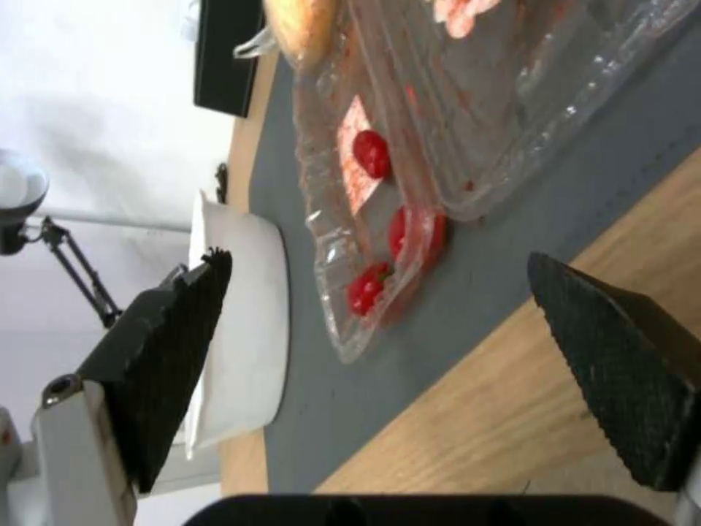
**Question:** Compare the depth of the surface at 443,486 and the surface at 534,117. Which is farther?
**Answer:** surface at 443,486

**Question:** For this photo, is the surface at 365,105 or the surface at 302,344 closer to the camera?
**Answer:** surface at 365,105

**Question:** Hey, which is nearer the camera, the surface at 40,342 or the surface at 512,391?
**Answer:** surface at 512,391

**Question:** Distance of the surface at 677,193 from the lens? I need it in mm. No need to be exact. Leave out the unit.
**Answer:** 106

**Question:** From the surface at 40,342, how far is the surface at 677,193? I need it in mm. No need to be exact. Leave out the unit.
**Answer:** 1276

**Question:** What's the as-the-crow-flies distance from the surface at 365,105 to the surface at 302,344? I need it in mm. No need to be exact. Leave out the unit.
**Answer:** 191

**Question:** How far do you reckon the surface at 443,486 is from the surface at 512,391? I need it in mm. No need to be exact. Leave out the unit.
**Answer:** 60

